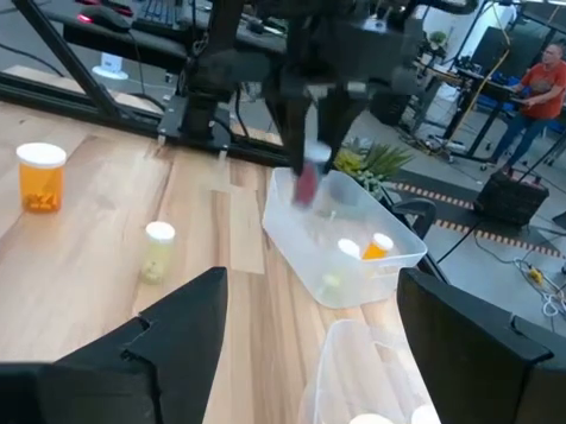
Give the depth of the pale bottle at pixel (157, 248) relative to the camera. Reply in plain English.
The pale bottle at pixel (157, 248) lies at roughly 36.4 centimetres from the camera.
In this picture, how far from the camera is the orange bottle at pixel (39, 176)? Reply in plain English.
The orange bottle at pixel (39, 176) appears at a camera distance of 39.4 centimetres.
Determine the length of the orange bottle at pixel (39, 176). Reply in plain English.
The longest measurement of the orange bottle at pixel (39, 176) is around 7.4 centimetres.
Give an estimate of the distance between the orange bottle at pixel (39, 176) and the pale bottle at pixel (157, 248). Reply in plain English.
The direct distance between the orange bottle at pixel (39, 176) and the pale bottle at pixel (157, 248) works out to 15.4 centimetres.
